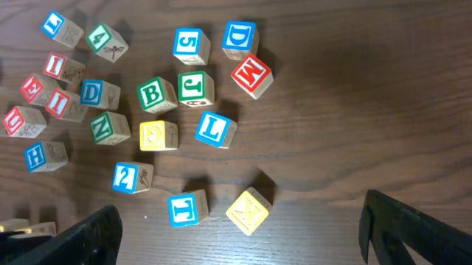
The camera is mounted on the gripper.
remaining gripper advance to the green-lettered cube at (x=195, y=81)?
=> Close to 0.175 m.
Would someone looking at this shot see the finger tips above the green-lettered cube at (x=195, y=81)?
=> No.
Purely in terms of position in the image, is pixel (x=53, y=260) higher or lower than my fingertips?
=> In the image, pixel (x=53, y=260) appears lower than the fingertips.
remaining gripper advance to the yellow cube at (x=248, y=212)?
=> Close to 0.098 m.
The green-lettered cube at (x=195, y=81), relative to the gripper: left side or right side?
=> I'm going with left.
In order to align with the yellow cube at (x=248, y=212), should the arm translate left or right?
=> Confirmed: right.
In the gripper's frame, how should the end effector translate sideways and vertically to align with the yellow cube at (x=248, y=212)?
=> Shift 0.013 m to the right and 0.089 m down.
